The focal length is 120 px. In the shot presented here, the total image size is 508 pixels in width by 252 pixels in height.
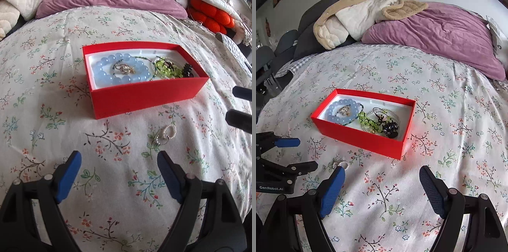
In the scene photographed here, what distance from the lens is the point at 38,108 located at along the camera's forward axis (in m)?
0.140

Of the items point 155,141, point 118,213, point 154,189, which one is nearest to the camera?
point 118,213

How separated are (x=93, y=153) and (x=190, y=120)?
14.7 cm

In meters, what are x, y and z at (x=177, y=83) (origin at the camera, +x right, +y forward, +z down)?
(0.065, 0.134, -0.052)

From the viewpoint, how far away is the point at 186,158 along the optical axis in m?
0.143

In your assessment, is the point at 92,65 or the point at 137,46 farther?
the point at 137,46

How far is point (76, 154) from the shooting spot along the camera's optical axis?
0.101m

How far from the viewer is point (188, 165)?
0.138 meters

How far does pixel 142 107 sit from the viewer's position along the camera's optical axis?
0.161m

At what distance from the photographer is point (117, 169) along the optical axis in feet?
0.428

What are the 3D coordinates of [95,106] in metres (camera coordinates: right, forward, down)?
(-0.033, 0.125, -0.021)

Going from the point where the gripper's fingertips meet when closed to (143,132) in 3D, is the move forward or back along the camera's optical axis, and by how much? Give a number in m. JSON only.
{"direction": "forward", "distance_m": 0.021}

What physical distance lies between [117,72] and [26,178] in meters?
0.183

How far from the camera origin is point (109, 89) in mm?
108

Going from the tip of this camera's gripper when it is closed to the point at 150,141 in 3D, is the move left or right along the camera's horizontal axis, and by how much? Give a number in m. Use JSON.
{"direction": "right", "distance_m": 0.039}

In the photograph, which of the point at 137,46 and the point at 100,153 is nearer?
the point at 100,153

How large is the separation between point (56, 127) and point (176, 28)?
0.458 meters

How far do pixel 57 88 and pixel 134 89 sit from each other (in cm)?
12.5

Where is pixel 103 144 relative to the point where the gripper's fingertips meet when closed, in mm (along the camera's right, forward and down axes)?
(-17, 7, -9)

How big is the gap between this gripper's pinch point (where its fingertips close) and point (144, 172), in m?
0.041

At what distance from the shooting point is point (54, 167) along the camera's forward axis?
0.114m

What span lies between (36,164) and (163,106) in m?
0.192

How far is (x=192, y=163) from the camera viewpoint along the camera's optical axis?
139 millimetres

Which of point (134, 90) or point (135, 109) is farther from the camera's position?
point (135, 109)

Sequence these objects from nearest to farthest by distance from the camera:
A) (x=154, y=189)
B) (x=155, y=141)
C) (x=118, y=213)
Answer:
(x=118, y=213)
(x=154, y=189)
(x=155, y=141)

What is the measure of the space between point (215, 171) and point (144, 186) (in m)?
0.118

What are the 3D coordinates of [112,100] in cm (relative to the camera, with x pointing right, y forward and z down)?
(-1.4, 12.5, -2.8)
